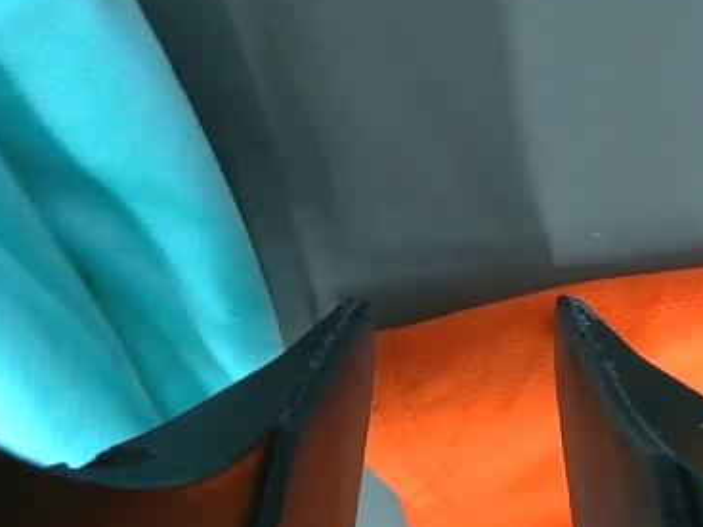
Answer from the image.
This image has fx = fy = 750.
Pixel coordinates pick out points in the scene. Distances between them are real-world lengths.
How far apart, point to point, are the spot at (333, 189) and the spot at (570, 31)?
0.06 meters
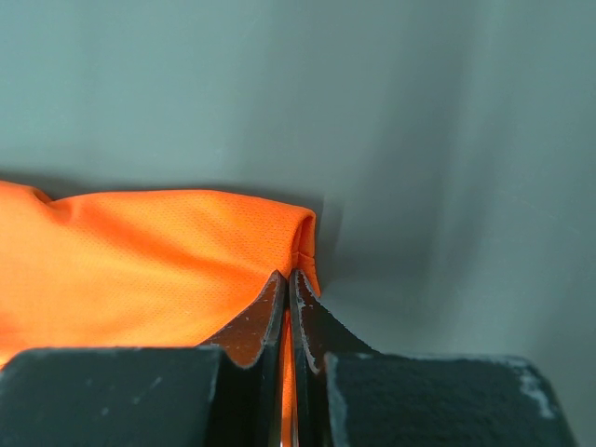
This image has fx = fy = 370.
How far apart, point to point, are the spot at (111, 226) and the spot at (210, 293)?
0.06 meters
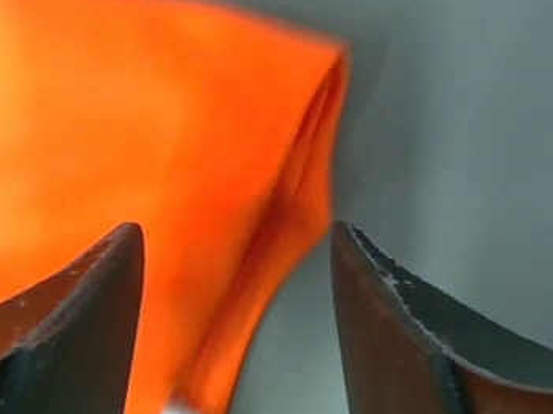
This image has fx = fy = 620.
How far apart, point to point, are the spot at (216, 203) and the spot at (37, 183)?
0.05 meters
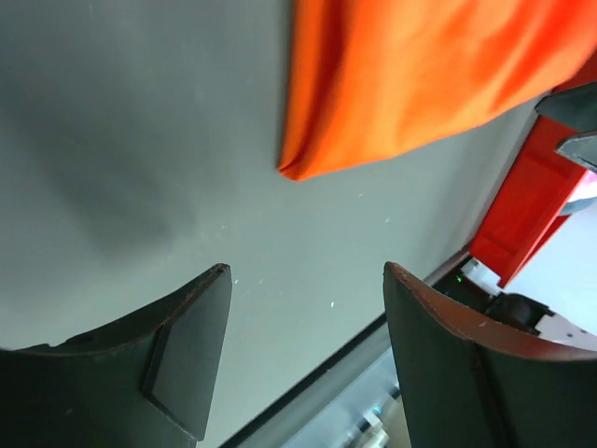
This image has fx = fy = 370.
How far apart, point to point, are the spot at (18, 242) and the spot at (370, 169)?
0.19 meters
